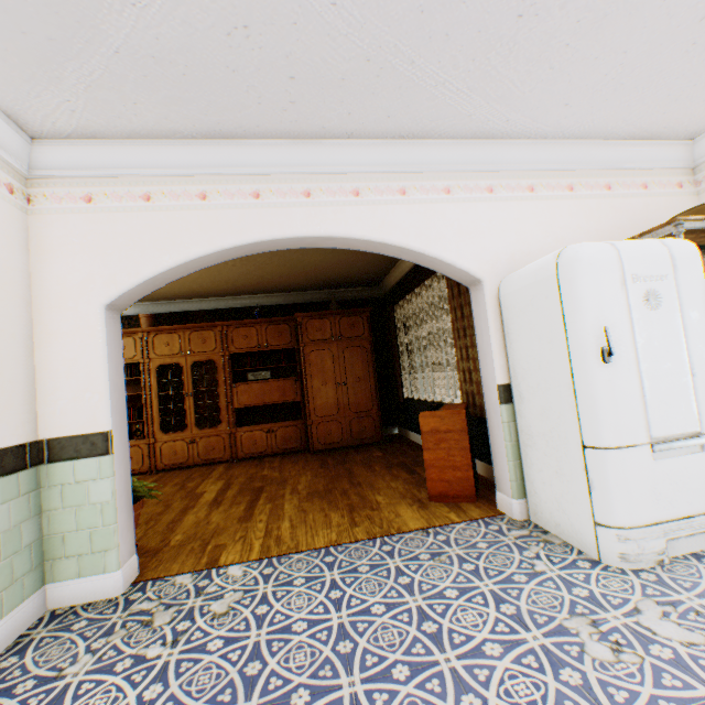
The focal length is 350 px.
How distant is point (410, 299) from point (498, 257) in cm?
300

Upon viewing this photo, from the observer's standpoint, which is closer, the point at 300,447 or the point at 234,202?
the point at 234,202

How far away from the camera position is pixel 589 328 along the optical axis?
222 centimetres

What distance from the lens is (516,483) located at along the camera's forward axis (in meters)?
2.93

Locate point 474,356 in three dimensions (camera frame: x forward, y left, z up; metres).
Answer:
(3.92, -1.35, -0.04)

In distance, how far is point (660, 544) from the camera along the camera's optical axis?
7.00 ft

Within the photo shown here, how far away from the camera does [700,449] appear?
2250 millimetres

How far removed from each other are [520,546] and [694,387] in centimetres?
155

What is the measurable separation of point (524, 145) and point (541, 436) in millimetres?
2483

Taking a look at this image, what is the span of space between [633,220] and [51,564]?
5486 mm

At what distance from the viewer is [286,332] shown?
6.77 metres

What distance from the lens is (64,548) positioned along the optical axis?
240 cm

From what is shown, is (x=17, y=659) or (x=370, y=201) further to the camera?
(x=370, y=201)

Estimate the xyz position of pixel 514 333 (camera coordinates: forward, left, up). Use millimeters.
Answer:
(2840, -1309, 155)

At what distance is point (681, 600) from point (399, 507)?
2068 mm

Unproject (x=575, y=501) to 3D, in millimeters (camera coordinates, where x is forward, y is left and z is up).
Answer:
(2369, -1499, -1003)

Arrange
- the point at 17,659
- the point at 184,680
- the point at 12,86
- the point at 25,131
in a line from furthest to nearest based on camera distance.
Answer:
the point at 25,131
the point at 12,86
the point at 17,659
the point at 184,680

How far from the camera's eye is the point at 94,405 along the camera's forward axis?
250 cm

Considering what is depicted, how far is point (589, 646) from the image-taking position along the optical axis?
1.59m

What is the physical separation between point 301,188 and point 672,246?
2.67 meters

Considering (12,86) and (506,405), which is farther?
(506,405)

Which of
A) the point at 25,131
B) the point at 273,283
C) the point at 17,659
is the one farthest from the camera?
the point at 273,283

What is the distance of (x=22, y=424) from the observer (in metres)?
2.29
